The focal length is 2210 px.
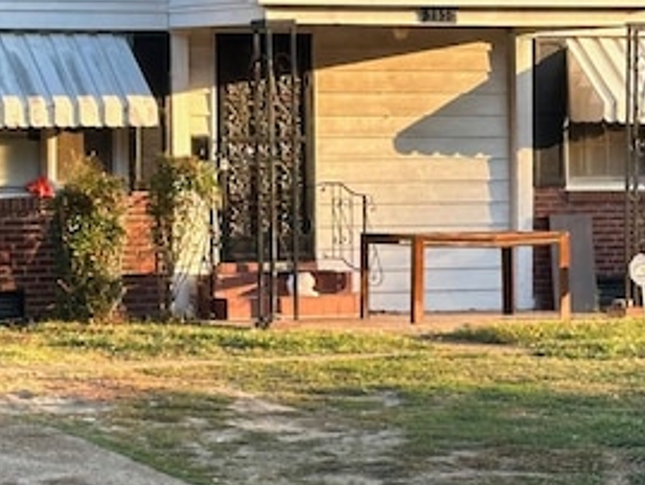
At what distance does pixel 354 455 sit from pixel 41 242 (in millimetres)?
7369

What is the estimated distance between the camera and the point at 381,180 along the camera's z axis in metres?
20.8

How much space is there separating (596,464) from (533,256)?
909 centimetres

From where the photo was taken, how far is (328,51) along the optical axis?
67.3 ft

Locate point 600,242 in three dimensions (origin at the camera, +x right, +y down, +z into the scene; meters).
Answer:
(2.70, 0.00, 21.64)

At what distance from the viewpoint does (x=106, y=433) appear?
13197 mm

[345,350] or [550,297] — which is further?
[550,297]

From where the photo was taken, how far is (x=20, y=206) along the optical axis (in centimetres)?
1939

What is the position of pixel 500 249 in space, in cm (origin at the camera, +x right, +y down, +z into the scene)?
(168, 7, 2106)

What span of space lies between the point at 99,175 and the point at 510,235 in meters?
3.62

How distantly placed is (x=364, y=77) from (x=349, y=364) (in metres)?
4.77

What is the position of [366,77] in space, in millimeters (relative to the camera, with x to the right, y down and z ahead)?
(413, -1542, 20716)

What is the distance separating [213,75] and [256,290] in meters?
2.02

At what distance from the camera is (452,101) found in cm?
2102

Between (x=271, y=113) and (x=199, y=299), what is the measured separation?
2348mm

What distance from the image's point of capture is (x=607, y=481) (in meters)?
12.0

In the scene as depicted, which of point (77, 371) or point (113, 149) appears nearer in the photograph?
point (77, 371)

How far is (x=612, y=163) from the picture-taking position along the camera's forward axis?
21.7 metres

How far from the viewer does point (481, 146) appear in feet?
69.4

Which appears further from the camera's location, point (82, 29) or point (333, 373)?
point (82, 29)

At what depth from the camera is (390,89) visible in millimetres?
20837
